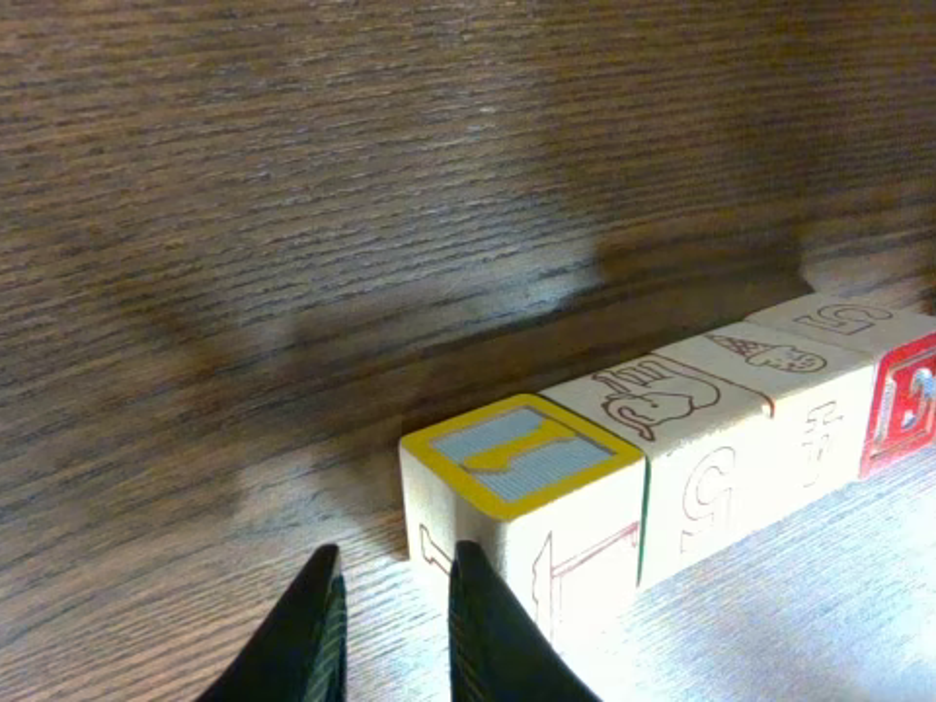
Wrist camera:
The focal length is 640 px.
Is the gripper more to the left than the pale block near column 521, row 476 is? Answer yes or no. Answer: Yes
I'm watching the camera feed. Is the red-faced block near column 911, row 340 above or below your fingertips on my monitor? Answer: Above
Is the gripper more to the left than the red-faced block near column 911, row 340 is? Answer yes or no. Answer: Yes
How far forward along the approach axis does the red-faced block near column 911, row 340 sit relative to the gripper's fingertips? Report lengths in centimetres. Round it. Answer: Around 4 cm
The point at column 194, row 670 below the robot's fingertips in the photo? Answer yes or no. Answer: Yes
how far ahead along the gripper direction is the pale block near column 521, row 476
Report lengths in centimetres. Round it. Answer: Around 1 cm
